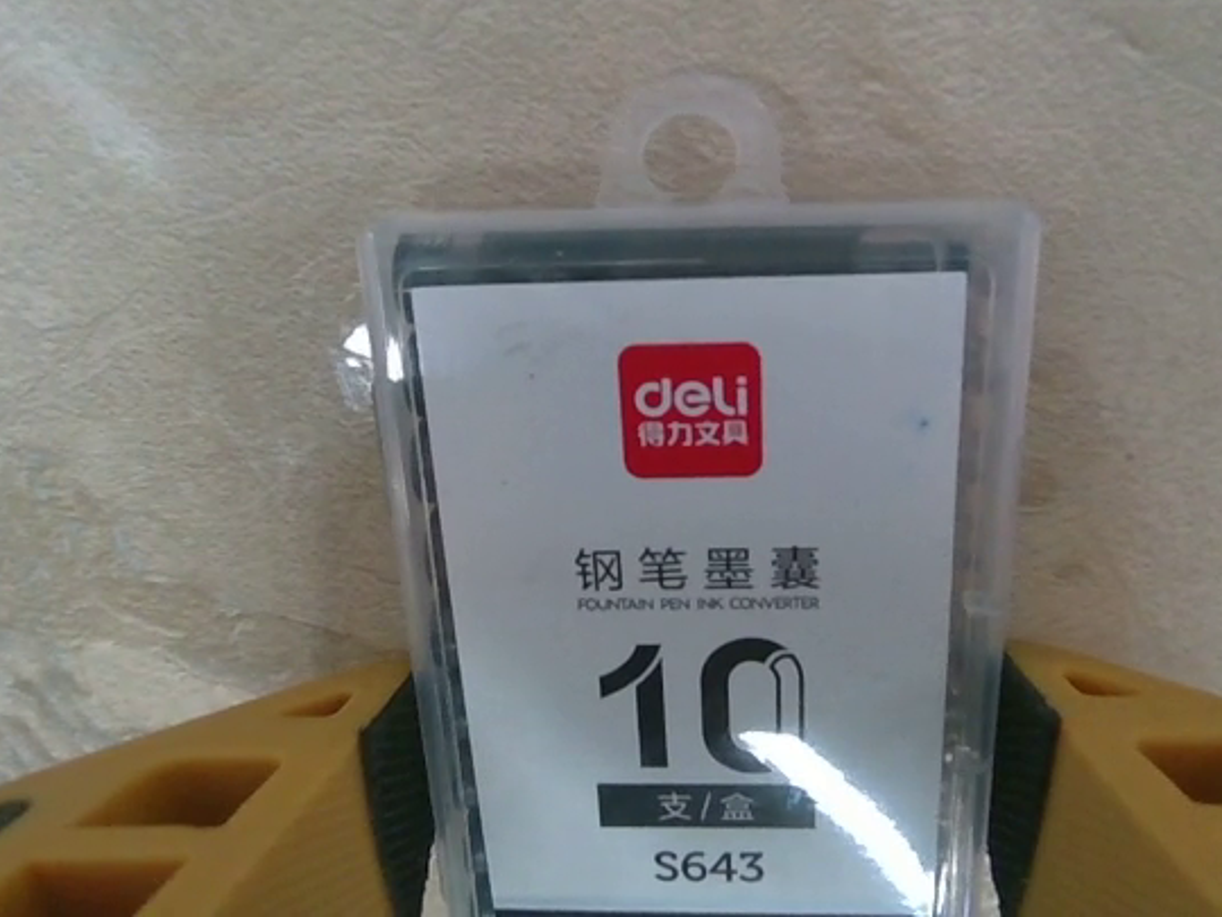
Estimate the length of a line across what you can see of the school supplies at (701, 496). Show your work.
Real size ≈ 5.5 cm
Opposite edges: (392, 496), (1014, 496)
Apparent size = 1014 − 392 = 622 px
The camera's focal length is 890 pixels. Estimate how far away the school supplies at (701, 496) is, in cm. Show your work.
Depth = focal length × real size / apparent size = 890 × 5.5 / 622 = 7.9 cm
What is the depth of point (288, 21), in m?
0.078
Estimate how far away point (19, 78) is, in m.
0.081
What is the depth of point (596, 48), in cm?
7.7
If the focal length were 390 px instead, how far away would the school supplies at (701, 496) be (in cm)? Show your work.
Depth = focal length × real size / apparent size = 390 × 5.5 / 622 = 3.4 cm
